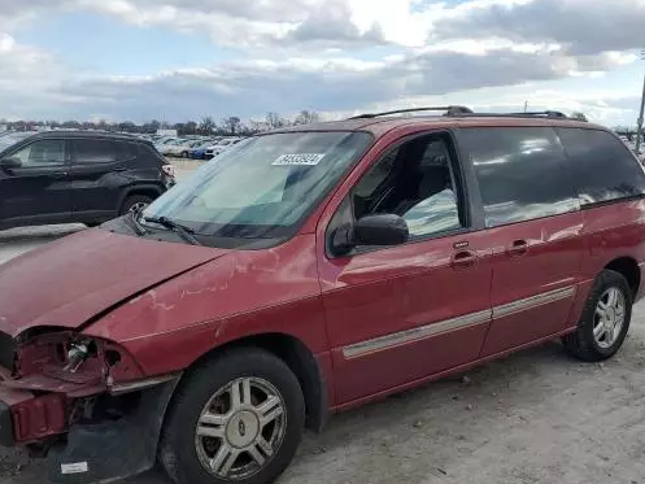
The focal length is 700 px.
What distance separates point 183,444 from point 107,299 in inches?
28.7

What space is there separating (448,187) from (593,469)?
1.76m

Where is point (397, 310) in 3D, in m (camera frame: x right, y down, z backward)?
(0.41, 0.37, -3.84)

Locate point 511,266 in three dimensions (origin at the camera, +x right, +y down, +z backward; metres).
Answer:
(1.18, 0.16, -4.46)

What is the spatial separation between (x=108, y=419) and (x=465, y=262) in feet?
7.20

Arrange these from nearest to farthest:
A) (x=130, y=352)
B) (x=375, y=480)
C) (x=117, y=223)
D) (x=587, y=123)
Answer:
(x=130, y=352)
(x=375, y=480)
(x=117, y=223)
(x=587, y=123)

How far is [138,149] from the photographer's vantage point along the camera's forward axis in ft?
38.4

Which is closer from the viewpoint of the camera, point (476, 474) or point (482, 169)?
point (476, 474)

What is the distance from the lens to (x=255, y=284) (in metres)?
3.29

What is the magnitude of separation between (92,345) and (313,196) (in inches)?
53.8

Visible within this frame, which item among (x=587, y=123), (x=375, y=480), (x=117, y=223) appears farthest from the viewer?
(x=587, y=123)

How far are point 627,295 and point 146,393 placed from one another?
4.10m

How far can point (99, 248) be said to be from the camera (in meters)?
3.73

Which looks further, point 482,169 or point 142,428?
point 482,169

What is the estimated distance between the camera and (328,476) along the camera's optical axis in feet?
11.8

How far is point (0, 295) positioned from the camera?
136 inches

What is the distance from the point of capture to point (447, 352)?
4.17 meters

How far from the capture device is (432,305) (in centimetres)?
401

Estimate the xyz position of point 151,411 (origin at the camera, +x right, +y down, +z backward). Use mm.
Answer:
(-747, 742, -3017)

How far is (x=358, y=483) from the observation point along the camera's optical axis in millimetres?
3546

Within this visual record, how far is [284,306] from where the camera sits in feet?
11.0

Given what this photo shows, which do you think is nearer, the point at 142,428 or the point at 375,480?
the point at 142,428

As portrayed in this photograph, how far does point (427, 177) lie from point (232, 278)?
1539 millimetres
